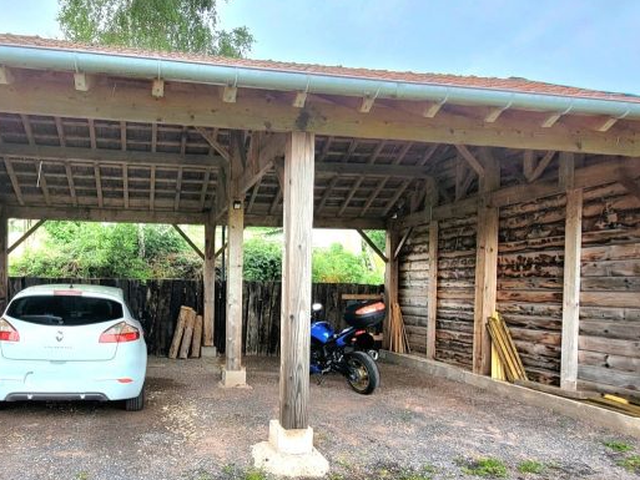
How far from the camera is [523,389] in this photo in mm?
6171

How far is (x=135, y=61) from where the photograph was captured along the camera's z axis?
2865mm

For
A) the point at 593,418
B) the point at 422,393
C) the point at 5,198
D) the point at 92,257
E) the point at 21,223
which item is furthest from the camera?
the point at 21,223

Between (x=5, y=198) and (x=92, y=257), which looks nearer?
(x=5, y=198)

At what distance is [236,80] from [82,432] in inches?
124

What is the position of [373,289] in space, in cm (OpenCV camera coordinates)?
(104, 106, 1050)

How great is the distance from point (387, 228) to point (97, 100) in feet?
23.9

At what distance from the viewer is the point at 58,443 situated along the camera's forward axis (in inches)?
135

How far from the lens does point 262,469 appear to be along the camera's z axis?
3.37 meters

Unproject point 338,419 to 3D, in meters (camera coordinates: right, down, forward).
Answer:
(0.15, 1.79, 4.82)

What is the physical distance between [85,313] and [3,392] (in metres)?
0.97

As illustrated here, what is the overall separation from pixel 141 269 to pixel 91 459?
9742mm

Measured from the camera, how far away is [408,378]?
7.37 meters

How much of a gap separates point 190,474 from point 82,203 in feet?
21.6

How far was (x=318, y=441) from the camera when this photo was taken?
4.07m

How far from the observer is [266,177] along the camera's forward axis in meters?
8.21

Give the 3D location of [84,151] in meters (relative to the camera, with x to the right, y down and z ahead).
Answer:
(-3.57, -1.35, 6.62)

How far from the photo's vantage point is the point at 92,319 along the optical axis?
4046mm

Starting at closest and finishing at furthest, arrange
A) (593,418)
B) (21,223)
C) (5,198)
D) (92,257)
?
(593,418)
(5,198)
(92,257)
(21,223)

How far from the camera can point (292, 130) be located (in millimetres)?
3749

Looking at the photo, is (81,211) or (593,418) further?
(81,211)

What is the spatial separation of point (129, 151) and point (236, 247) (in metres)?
2.31

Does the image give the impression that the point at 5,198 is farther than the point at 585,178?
Yes
